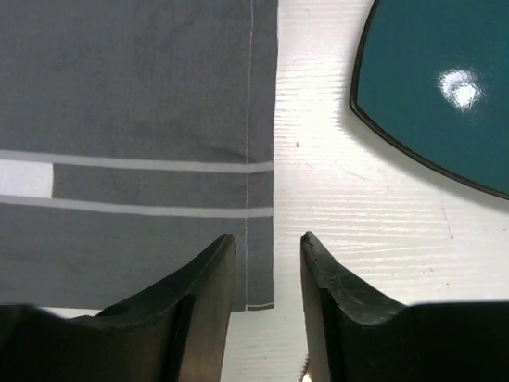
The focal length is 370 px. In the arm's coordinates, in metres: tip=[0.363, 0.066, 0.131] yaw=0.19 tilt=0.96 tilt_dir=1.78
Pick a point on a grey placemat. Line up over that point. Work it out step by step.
Grey placemat: pixel (128, 78)
Going straight down, the gripper lands at: (277, 233)
Offset right in the picture ≈ -0.104 m
Offset up in the picture ≈ 0.110 m
Picture right, in the arm's axes = (cos(yaw), sin(yaw)) = (cos(0.19), sin(0.19)) = (0.982, 0.189)
Picture up, in the arm's axes = (-sin(yaw), cos(yaw)) = (-0.189, 0.982)
Move = offset right * picture right + offset up * picture up = -0.104 * (0.982, 0.189) + 0.110 * (-0.189, 0.982) = (-0.123, 0.088) m
New position = tip + move = (0.363, 0.066) + (-0.123, 0.088) = (0.240, 0.154) m
Distance to move = sqrt((-0.123)^2 + 0.088^2) = 0.151 m
Lined up before moving (within 0.02 m)? 0.151 >= 0.02, so no
